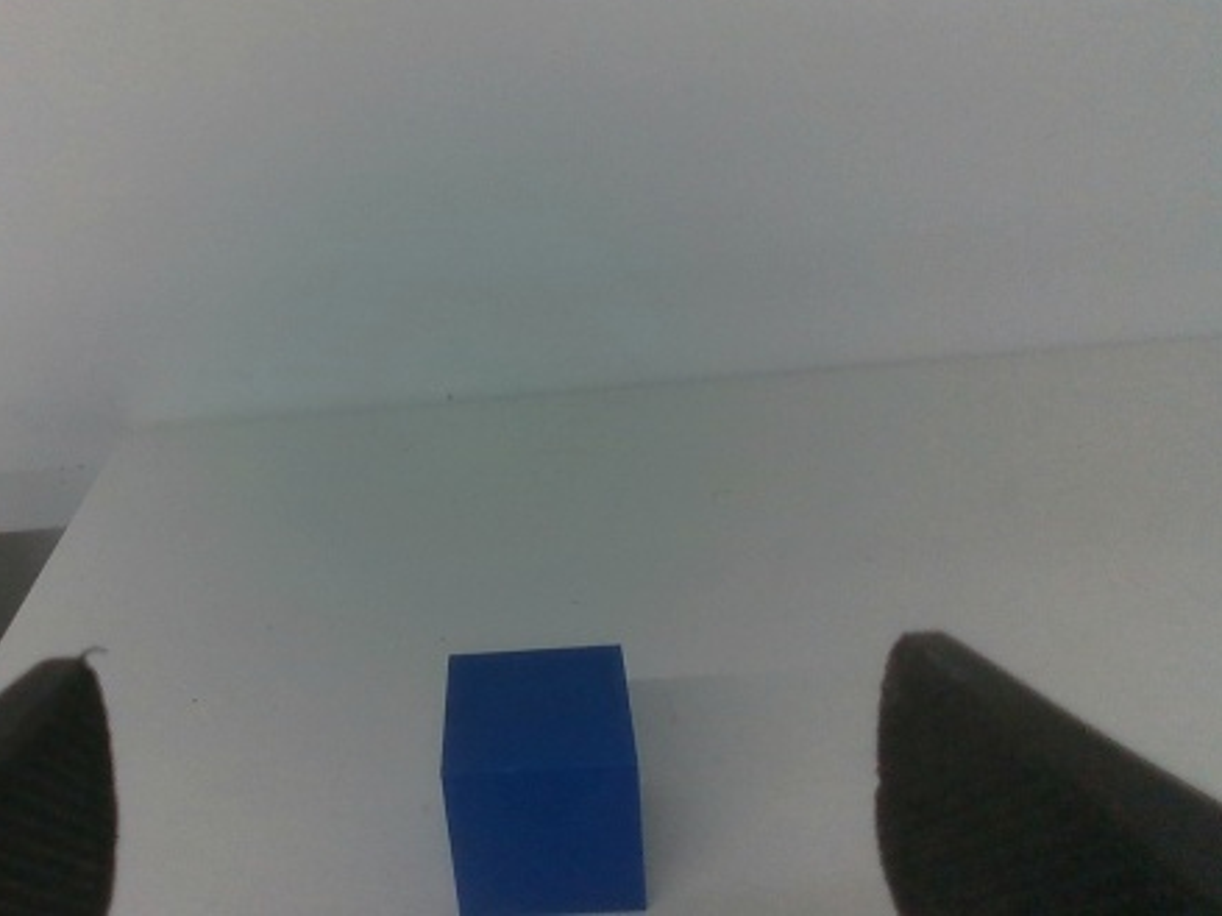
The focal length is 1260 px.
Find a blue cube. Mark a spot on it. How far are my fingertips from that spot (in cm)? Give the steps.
Where the fingertips would meet: at (494, 744), depth ≈ 11.9 cm
Blue cube: at (538, 733), depth ≈ 31.8 cm
Ahead = object depth - fingertip depth = 31.8 - 11.9 = 19.9 cm
Right of the fingertips ≈ 1.8 cm
Down from the fingertips ≈ 4.9 cm
Distance = sqrt(ahead^2 + right^2 + down^2) = sqrt(19.9^2 + 1.8^2 + 4.9^2) = 20.6 cm
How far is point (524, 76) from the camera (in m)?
0.562
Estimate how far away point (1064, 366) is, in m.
0.600
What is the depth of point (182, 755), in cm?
41.0
